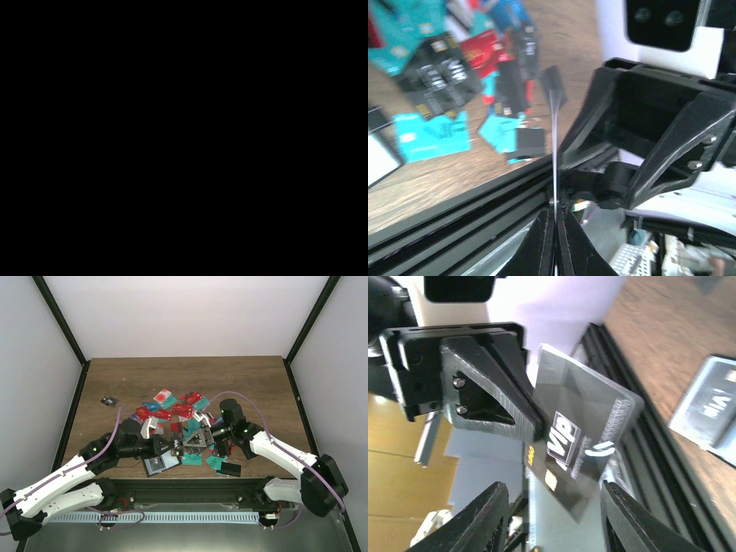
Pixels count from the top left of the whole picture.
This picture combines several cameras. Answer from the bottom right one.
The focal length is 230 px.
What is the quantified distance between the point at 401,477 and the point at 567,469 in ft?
12.110

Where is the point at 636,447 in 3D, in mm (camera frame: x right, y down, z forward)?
(139, 54, 362)

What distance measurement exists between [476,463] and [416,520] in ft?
3.480

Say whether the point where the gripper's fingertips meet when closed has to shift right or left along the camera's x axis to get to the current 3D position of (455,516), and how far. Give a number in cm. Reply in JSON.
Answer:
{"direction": "left", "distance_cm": 2.9}

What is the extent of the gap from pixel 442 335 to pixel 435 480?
141.07 inches

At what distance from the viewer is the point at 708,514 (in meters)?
0.240

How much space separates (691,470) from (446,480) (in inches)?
139.02

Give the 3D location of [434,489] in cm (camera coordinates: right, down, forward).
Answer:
(-161.8, 105.7, 310.5)

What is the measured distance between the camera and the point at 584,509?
117mm

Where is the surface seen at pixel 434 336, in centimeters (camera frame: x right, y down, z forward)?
(-7.0, -4.7, 13.4)

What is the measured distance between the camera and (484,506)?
0.072 meters

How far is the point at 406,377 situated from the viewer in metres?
0.141

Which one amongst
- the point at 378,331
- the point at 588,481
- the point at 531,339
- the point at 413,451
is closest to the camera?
the point at 588,481

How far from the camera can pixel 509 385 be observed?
5.03 inches

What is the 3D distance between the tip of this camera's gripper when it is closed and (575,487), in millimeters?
24

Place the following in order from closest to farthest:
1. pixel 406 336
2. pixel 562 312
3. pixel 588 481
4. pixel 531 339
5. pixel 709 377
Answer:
1. pixel 588 481
2. pixel 406 336
3. pixel 709 377
4. pixel 562 312
5. pixel 531 339

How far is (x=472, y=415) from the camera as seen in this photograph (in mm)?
157

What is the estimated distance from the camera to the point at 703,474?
255 millimetres

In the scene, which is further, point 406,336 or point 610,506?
point 406,336

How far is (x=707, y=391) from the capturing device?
253mm

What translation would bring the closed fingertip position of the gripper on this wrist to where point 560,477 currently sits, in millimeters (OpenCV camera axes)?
(4, 1, 29)

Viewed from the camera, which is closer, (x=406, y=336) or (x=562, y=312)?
(x=406, y=336)

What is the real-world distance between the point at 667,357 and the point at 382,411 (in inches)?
166.81

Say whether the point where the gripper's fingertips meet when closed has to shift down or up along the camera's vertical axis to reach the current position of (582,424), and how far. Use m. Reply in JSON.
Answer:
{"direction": "up", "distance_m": 0.030}

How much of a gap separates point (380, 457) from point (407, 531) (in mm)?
1134

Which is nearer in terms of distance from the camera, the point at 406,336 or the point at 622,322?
the point at 406,336

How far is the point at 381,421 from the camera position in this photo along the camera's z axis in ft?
11.301
